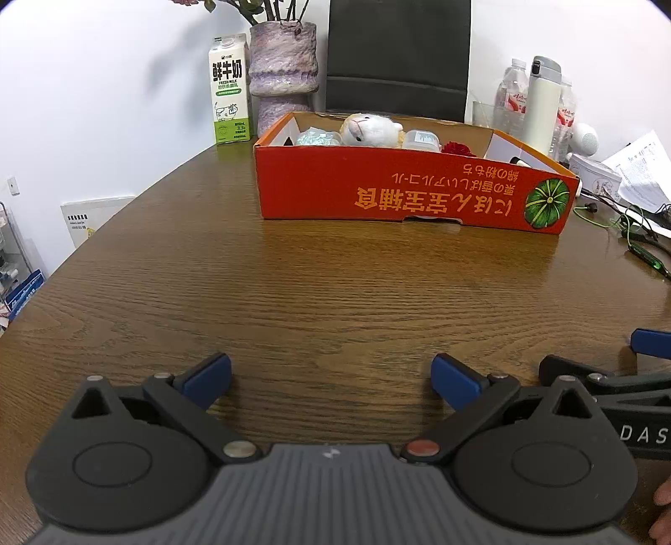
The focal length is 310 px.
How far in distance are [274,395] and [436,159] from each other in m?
0.216

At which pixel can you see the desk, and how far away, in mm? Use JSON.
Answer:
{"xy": [318, 285], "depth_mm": 209}

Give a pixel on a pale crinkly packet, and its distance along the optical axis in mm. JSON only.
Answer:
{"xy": [317, 138], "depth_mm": 328}

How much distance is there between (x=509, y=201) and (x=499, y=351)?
6.61 inches

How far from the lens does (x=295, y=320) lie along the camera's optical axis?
18.3 centimetres

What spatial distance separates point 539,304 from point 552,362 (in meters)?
0.074

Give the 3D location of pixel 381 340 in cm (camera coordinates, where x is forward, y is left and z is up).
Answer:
(17.1, -2.7, -3.4)

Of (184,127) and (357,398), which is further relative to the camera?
(184,127)

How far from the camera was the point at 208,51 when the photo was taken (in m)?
0.524

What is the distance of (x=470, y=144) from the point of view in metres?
0.428

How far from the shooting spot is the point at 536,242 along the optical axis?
264 millimetres

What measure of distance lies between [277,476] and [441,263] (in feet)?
0.689

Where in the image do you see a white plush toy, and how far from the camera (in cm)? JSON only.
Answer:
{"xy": [369, 130], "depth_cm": 32.0}

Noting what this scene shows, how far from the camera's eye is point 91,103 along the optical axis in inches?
23.02

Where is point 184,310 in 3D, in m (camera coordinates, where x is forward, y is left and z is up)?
(0.188, 0.097, -0.020)

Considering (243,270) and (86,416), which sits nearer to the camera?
(86,416)

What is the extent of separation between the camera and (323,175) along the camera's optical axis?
25.2cm

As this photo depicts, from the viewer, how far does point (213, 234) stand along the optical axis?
266 mm

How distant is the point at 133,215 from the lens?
310mm

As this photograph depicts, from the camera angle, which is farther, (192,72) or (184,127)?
(184,127)
